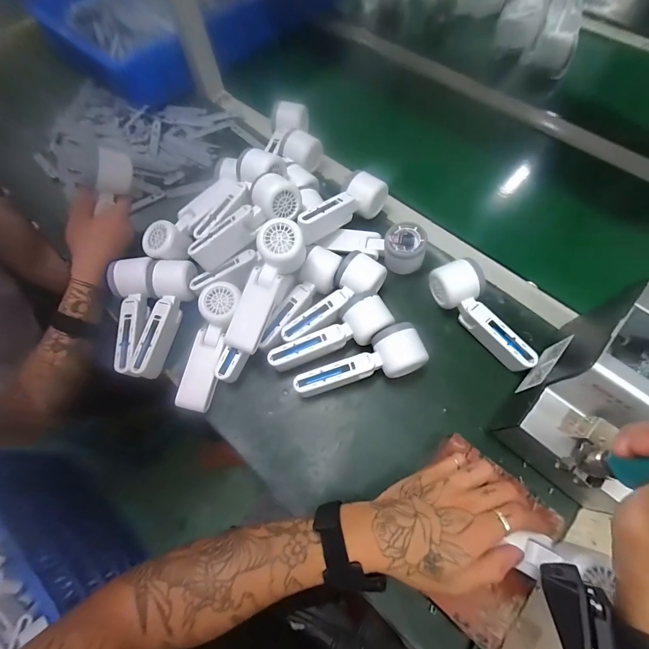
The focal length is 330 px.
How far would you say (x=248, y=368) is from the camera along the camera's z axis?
44.6cm

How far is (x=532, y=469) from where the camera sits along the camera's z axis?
383 mm

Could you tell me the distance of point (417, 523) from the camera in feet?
0.963

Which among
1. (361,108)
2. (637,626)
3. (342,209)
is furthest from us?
(361,108)

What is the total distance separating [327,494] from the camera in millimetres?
388

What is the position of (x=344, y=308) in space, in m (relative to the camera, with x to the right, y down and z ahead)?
(0.027, -0.021, 0.434)

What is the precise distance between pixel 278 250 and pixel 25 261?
462mm

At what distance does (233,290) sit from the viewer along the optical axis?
42.8 centimetres

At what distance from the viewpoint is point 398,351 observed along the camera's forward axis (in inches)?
15.69

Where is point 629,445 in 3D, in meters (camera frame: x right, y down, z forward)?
(0.222, 0.088, 0.240)

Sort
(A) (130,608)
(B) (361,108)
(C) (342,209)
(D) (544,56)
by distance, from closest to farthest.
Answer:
1. (A) (130,608)
2. (C) (342,209)
3. (D) (544,56)
4. (B) (361,108)

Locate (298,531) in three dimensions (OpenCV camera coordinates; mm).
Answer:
(-24, 195, 311)

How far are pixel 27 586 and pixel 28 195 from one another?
0.711m

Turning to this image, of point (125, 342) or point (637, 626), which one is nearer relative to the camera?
point (637, 626)

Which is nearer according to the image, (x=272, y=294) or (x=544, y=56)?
(x=272, y=294)

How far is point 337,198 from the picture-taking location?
1.523 ft

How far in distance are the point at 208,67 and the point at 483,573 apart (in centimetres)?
85.3

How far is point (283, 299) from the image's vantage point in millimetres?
437

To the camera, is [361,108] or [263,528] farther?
[361,108]

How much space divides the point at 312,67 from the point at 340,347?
86.7 centimetres

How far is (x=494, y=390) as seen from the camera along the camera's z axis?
42.0 cm

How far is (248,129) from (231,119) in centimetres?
3.7

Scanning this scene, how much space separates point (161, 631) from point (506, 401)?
0.424 m
